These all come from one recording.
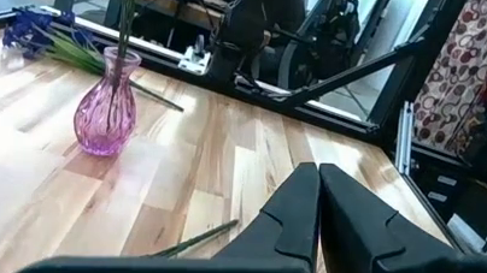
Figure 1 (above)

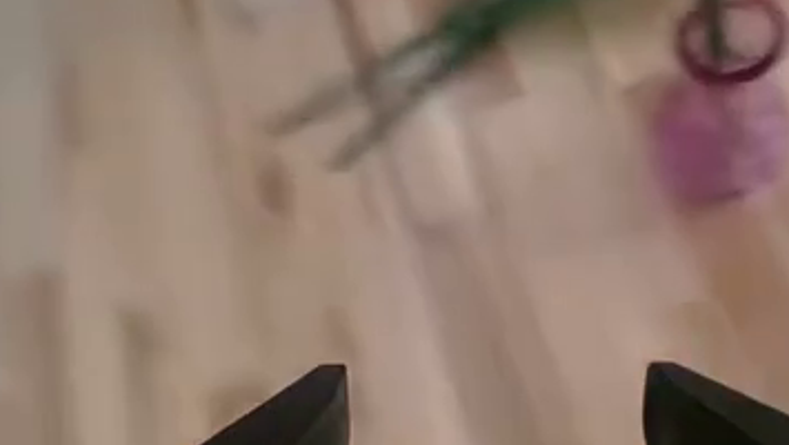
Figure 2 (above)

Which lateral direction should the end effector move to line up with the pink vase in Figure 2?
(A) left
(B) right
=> B
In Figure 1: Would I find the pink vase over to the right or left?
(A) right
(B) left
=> B
